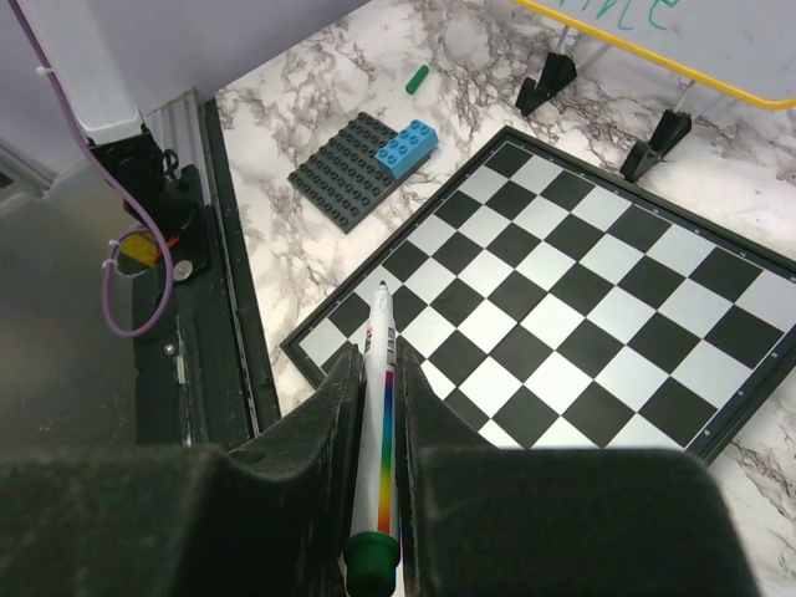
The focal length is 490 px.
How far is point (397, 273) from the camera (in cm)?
45.6
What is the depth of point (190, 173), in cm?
67.6
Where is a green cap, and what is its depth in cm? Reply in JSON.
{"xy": [371, 554], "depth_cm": 8.6}
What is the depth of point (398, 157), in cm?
51.7
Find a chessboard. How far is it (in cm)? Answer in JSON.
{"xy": [576, 314], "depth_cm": 37.9}
